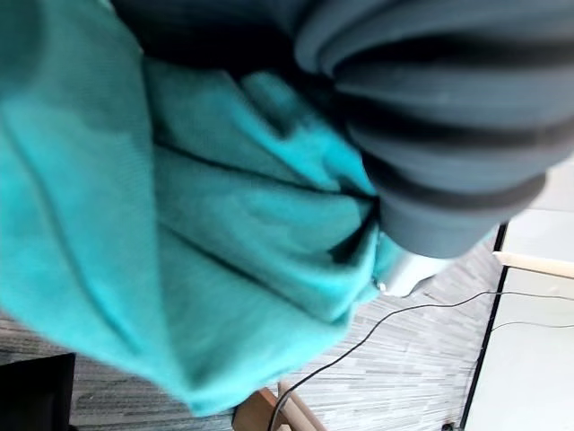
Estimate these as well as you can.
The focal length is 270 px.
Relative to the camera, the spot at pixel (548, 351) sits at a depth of 57 inches.
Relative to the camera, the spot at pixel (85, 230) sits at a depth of 3 inches.
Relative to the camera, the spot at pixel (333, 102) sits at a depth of 3 inches.
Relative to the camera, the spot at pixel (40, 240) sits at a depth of 3 inches.
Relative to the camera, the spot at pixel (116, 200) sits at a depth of 3 inches.
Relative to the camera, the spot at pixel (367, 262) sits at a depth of 3 inches.
